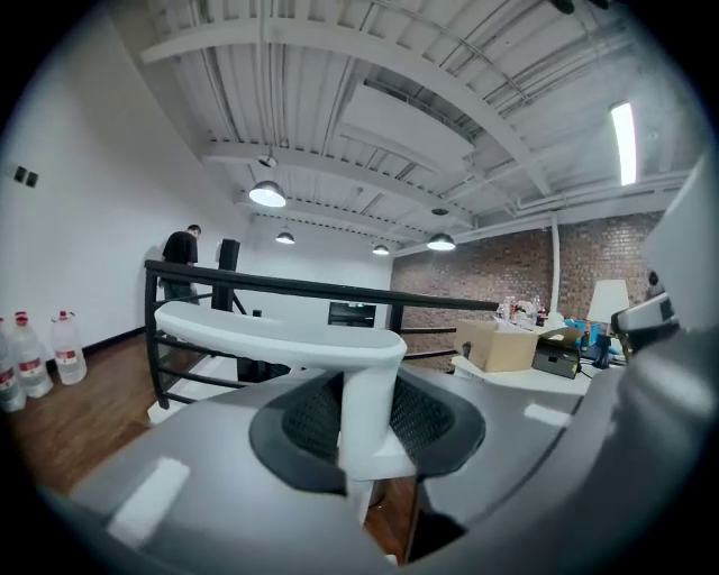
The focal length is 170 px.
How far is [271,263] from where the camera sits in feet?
17.521

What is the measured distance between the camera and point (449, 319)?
410.0 centimetres

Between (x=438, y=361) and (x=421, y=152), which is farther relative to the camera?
(x=438, y=361)

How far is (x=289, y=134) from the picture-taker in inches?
75.31

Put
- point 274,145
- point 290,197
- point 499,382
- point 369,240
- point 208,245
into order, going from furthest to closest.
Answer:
point 369,240
point 290,197
point 208,245
point 274,145
point 499,382

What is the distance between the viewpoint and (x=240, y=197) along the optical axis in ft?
11.735

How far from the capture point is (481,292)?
333.6 centimetres

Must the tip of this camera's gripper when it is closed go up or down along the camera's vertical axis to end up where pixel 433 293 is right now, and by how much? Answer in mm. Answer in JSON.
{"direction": "down", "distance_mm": 324}

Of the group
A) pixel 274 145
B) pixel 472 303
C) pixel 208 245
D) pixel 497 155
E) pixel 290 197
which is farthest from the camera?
pixel 290 197

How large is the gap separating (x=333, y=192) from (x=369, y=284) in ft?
12.373

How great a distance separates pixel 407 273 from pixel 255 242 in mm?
5494

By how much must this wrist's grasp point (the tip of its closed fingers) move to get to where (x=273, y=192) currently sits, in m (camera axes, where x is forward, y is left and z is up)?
(1.794, 1.116, 1.194)

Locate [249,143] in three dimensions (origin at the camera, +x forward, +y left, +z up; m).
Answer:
(1.986, 1.765, 2.224)

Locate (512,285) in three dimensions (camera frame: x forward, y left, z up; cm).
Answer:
(265.6, -299.5, -9.4)

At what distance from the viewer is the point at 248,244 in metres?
5.049

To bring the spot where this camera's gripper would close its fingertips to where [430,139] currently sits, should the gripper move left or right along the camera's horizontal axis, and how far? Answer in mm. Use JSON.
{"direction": "right", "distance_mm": 790}

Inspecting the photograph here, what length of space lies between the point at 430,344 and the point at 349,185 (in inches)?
181.19

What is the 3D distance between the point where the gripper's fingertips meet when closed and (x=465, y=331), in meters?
0.693

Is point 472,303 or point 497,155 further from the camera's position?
point 497,155

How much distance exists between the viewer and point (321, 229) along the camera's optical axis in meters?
5.859

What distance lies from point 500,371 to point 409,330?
2.050 ft

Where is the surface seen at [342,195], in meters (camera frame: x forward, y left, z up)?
(3.737, 0.414, 2.007)

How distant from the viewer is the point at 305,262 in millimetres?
5704

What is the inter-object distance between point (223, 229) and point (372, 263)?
494.6 cm

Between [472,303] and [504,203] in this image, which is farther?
[504,203]

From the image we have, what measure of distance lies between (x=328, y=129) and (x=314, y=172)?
0.770 metres

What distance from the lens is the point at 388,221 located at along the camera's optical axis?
4945mm
